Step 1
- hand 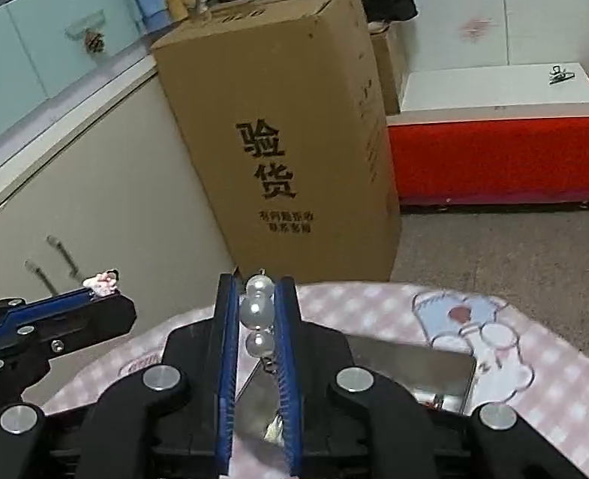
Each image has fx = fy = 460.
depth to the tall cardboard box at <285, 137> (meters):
1.03
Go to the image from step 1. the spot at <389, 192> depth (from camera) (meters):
1.28
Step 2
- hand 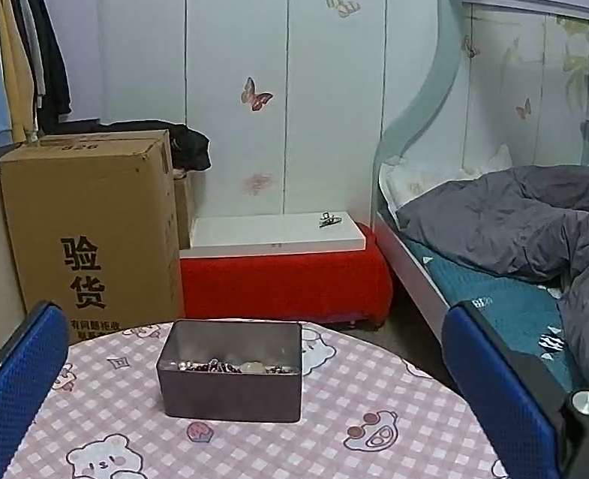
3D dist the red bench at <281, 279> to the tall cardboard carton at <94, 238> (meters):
0.71
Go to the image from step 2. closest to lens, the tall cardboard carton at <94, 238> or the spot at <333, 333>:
spot at <333, 333>
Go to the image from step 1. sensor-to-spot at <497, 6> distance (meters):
1.26
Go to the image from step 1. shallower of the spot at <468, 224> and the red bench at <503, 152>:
red bench at <503, 152>
